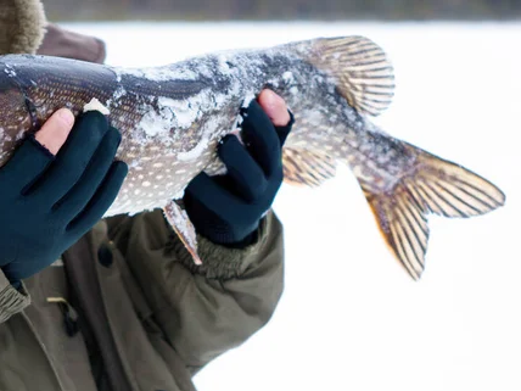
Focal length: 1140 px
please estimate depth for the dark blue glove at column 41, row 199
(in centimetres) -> Depth: 97.1 cm.
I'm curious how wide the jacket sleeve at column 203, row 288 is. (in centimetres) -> I'd put it at 18.5 cm.
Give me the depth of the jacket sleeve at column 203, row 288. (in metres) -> Its depth is about 1.260 m.
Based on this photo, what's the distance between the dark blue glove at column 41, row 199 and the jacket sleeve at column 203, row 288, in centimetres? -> ~33.6 cm
